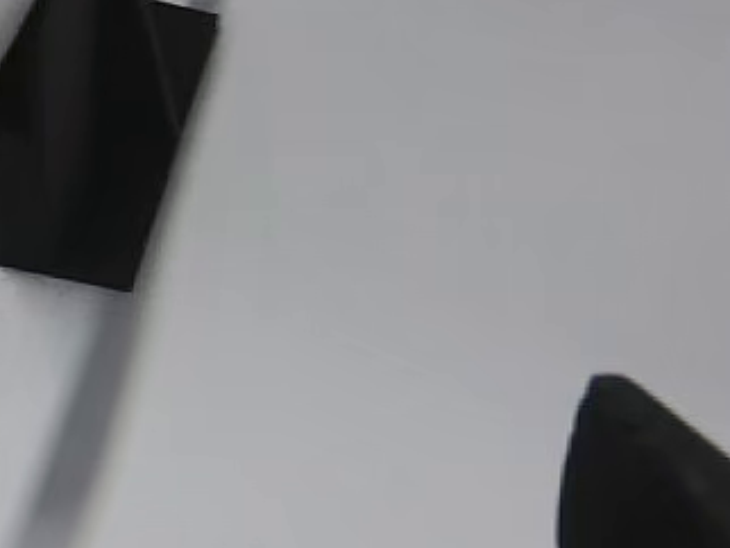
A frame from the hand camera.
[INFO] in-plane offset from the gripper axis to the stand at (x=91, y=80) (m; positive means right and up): [-0.063, -0.039]
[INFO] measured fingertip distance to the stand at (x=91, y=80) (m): 0.297
